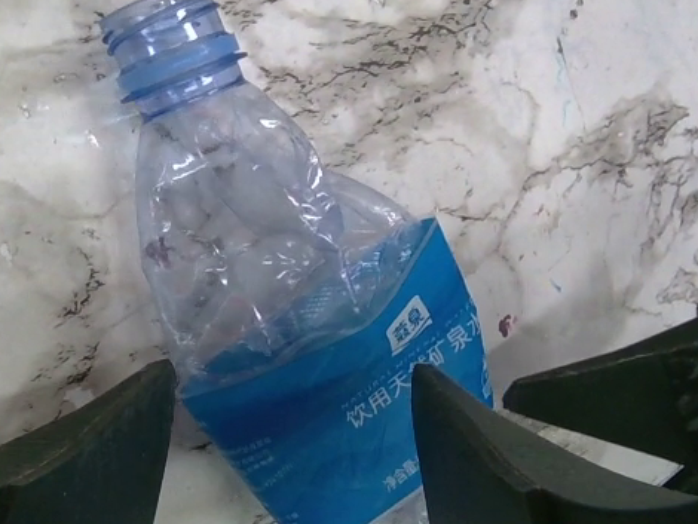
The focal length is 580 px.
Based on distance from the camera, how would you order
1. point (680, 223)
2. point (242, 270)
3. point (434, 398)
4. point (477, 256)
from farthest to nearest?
point (680, 223)
point (477, 256)
point (242, 270)
point (434, 398)

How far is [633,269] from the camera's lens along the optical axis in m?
0.304

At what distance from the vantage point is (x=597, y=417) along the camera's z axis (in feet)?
0.682

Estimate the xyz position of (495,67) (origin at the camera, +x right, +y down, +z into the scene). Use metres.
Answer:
(0.057, -0.076, 0.237)

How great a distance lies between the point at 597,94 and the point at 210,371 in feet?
0.725

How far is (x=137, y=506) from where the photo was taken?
0.372 feet

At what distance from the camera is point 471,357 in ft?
0.576

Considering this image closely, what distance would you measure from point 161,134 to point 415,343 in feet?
0.298

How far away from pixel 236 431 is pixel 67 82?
0.334ft

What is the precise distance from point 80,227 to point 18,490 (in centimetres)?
9.7

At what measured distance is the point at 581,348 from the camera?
28.5 centimetres

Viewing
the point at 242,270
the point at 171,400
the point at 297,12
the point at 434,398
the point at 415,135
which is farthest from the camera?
the point at 415,135

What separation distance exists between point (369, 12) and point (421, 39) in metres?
0.024

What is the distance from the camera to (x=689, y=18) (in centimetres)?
31.6

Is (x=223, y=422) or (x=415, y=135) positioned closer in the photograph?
(x=223, y=422)

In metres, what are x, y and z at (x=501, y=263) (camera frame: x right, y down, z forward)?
(0.063, 0.001, 0.248)

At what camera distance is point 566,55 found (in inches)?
10.31

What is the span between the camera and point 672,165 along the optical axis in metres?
0.318

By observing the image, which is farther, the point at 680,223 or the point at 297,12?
the point at 680,223

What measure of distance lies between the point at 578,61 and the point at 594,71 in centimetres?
1.2

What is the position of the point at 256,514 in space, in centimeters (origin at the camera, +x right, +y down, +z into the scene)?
(-3.1, 8.5, 18.8)

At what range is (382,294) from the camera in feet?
0.516
